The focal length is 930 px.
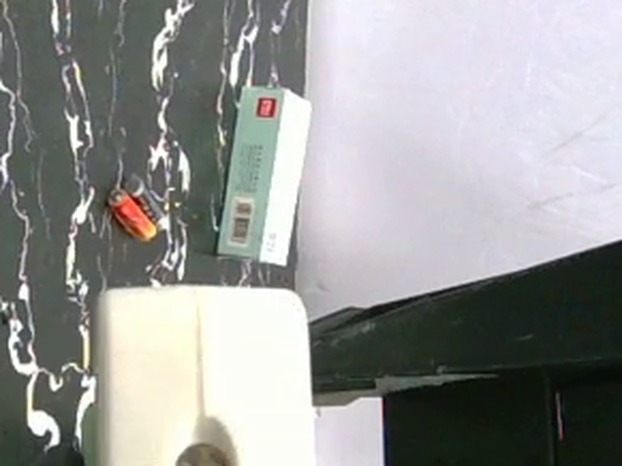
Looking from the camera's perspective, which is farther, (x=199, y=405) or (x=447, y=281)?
(x=447, y=281)

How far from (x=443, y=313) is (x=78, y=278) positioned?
30.7 centimetres

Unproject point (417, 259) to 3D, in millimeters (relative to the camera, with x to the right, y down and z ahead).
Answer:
(91, 25, 834)

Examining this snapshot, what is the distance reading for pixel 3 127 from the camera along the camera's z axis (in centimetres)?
38.0

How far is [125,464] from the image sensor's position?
8.1 cm

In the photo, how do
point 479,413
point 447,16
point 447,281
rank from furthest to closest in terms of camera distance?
1. point 447,281
2. point 447,16
3. point 479,413

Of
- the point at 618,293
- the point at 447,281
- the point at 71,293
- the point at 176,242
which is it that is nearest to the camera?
the point at 618,293

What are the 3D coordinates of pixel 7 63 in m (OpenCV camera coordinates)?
(-0.125, -0.070, 0.377)

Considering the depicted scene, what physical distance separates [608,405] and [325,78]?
658mm

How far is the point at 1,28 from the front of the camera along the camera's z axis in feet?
1.22

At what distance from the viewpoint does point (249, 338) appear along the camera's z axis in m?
0.09

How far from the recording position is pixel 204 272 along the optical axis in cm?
60.6

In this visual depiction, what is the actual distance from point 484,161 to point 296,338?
72.0 centimetres

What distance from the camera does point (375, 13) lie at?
79.2 centimetres

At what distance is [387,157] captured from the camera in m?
0.82

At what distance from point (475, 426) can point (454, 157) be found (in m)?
0.61

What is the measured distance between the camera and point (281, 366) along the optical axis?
8.7 centimetres

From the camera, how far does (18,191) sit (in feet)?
1.29

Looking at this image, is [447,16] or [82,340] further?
[447,16]

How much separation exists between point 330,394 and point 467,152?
0.63 metres

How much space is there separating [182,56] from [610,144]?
1.224 ft

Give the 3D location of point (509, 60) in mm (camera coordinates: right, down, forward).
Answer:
(150, -130, 766)
